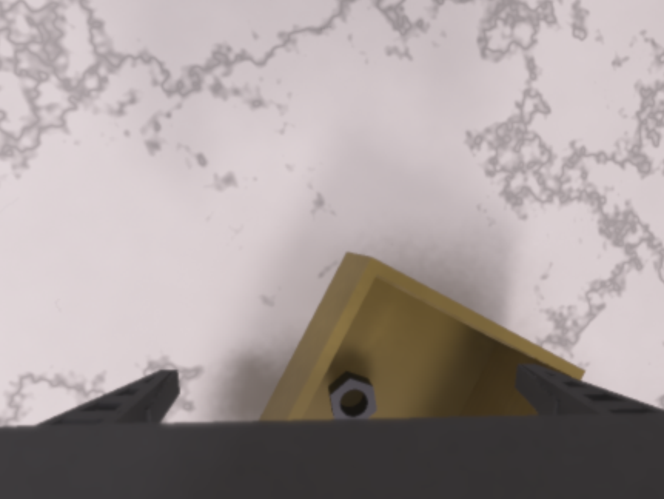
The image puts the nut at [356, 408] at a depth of 161 mm.
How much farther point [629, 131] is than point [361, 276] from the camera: 65 mm.
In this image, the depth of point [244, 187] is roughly 159 mm.
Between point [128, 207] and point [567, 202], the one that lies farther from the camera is point [567, 202].
